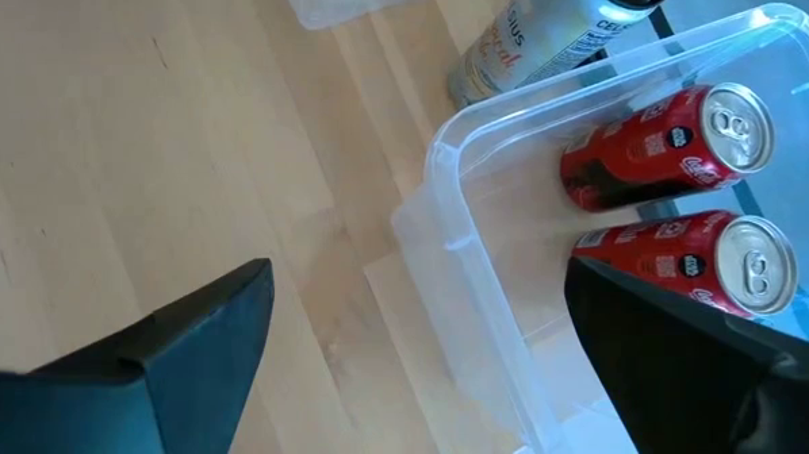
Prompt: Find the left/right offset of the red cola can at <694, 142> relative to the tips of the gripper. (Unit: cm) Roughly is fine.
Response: Approximately 17 centimeters right.

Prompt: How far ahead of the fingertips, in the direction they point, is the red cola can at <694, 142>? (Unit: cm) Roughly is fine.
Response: That'd be 15 centimeters.

